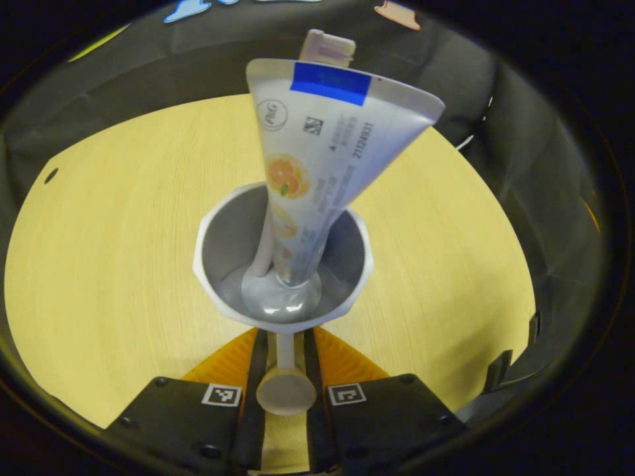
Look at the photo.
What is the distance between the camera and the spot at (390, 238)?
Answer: Maybe 25.1 cm.
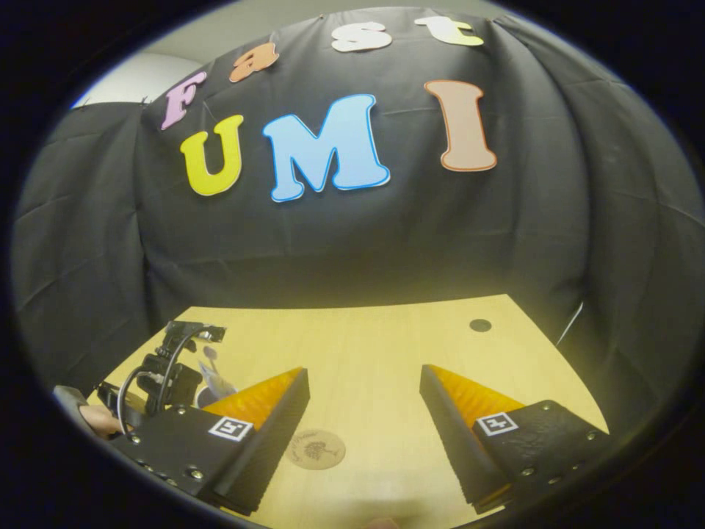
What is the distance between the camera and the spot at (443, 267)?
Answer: Maybe 59.5 cm.
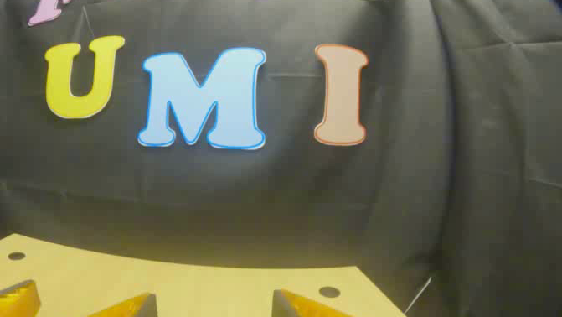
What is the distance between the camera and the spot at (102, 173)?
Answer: Maybe 50.2 cm.
